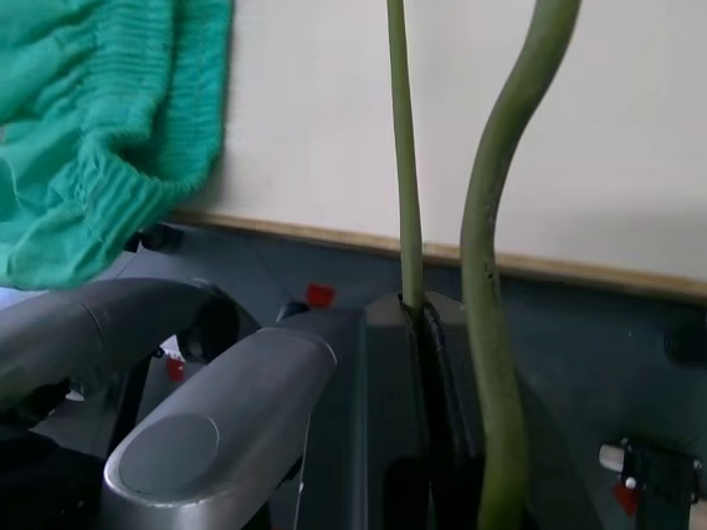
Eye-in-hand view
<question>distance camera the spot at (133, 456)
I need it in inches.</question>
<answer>10.6</answer>
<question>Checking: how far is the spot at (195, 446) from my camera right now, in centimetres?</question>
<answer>27.8</answer>
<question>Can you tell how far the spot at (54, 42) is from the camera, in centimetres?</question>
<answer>15.7</answer>
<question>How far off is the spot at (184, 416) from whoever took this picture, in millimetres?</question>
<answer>290</answer>
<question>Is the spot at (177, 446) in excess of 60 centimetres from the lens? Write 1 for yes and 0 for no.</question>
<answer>0</answer>
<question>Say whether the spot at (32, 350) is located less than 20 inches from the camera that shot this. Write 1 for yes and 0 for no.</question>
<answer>1</answer>
